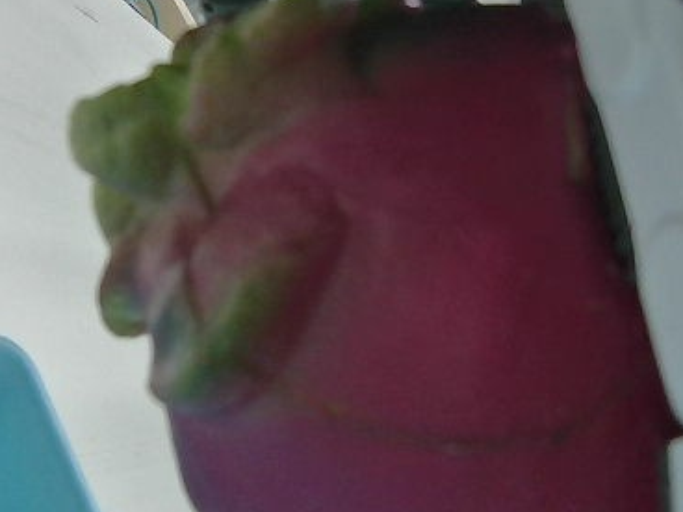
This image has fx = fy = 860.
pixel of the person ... not in frame
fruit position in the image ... (433, 353)
